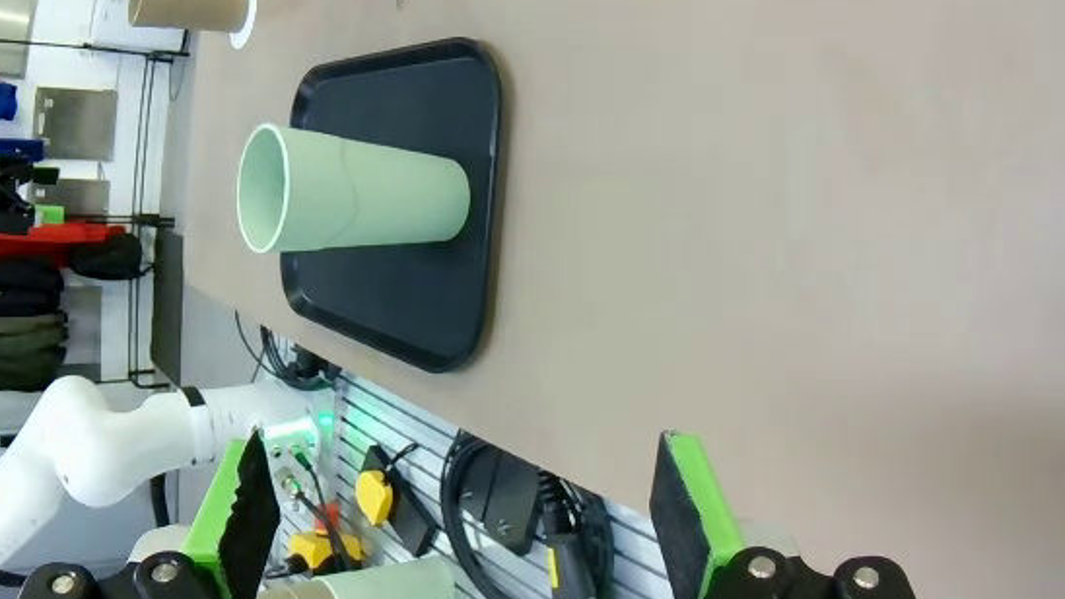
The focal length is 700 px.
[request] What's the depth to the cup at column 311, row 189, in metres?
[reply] 0.440
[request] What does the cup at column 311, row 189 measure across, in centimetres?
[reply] 7.3
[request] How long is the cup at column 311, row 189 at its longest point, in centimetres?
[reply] 17.3
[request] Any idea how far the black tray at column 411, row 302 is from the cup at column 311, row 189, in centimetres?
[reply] 18.6
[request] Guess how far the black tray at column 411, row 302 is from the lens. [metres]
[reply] 0.598
